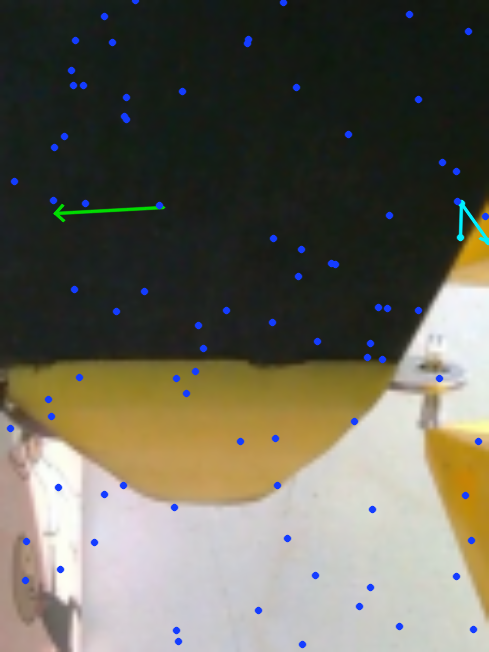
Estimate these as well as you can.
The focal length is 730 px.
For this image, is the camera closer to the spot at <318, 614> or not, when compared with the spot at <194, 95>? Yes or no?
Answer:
No
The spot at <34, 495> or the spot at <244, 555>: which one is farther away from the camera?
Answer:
spot at <244, 555>
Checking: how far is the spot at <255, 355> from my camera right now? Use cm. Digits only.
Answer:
6.5
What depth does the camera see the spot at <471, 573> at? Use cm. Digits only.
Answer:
7.8
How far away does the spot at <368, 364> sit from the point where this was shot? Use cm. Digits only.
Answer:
6.7
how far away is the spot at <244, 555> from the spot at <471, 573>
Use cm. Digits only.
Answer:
6.6
